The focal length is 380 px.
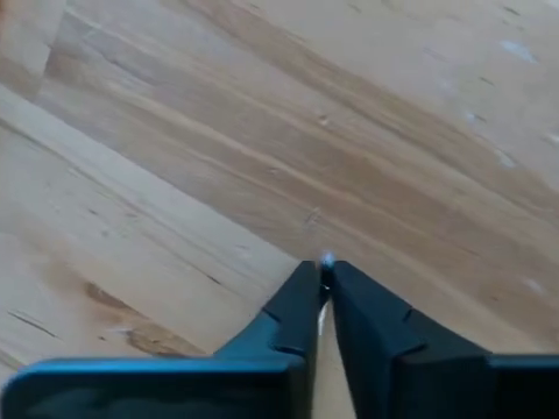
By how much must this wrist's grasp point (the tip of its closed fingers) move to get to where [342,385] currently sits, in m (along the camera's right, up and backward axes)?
(0.003, -0.033, -0.001)

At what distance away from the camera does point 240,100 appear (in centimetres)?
9.9

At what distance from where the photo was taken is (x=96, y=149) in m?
0.108

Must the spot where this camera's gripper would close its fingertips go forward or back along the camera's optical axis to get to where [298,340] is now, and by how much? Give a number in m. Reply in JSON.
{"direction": "back", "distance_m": 0.046}

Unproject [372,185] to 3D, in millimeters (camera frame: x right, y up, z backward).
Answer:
(24, 6, -98)

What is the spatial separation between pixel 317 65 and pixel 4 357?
0.444ft

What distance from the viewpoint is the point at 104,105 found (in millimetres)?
105

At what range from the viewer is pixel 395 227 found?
0.099 metres

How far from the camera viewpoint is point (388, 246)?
10.0cm

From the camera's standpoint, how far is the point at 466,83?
8.9cm

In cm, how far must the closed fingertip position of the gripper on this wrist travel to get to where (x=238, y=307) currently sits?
2.9

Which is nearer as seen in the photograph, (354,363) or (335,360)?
(354,363)

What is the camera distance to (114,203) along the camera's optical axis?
0.361ft

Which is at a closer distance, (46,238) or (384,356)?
(384,356)

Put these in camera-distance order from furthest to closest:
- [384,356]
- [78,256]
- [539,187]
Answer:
1. [78,256]
2. [539,187]
3. [384,356]

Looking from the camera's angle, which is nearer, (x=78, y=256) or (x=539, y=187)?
(x=539, y=187)

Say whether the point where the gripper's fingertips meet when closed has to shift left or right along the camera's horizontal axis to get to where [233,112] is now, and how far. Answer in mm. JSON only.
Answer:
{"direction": "left", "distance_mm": 27}

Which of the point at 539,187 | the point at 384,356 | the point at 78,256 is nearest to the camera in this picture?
the point at 384,356

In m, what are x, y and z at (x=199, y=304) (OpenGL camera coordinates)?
(-0.023, -0.028, -0.112)

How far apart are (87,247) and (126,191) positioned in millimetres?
22

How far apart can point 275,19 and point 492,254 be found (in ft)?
0.268

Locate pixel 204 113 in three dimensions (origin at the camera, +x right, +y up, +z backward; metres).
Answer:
(-0.020, 0.025, -0.101)

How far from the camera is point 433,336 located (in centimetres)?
6.3

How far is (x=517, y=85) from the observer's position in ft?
0.287

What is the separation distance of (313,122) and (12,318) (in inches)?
4.47

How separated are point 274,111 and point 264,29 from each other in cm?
2.0

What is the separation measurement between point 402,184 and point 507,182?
0.085 feet
